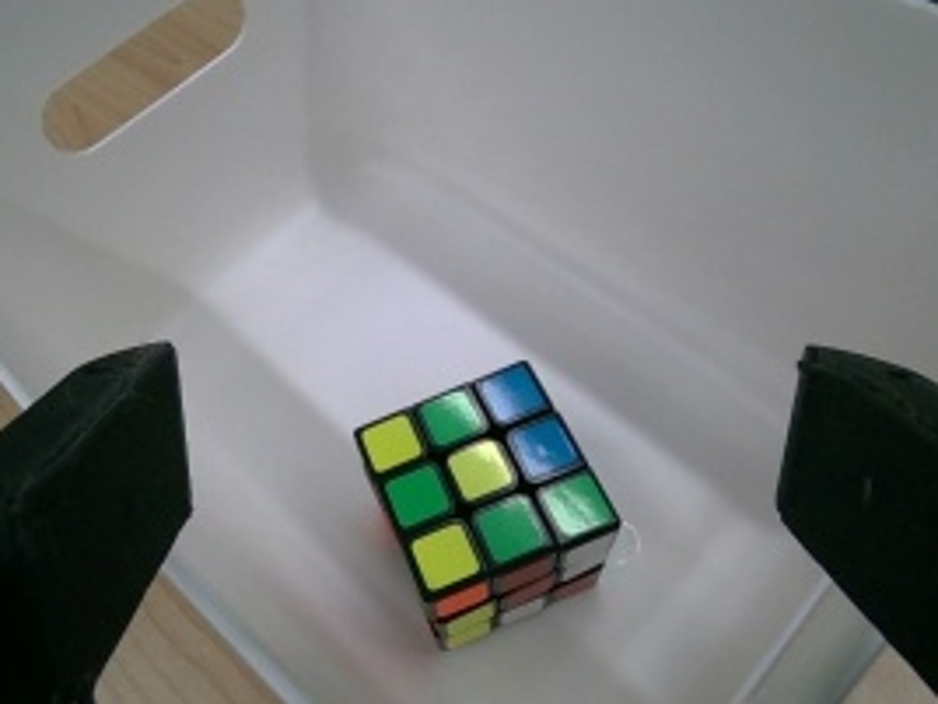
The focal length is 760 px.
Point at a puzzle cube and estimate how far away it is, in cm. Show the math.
Position in the image: (491, 506)
Edge pixels: (397, 542), (584, 464)
Size in pixels = √((584 − 397)² + (542 − 464)²) = 203 px
Real size ≈ 5.5 cm
Distance = focal length × real size / size in pixels = 760 × 5.5 / 203 = 20.6 cm
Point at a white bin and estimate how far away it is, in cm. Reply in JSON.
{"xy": [803, 134], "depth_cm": 19.8}
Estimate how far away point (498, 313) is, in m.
0.30
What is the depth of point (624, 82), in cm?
23.1
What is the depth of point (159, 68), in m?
0.42
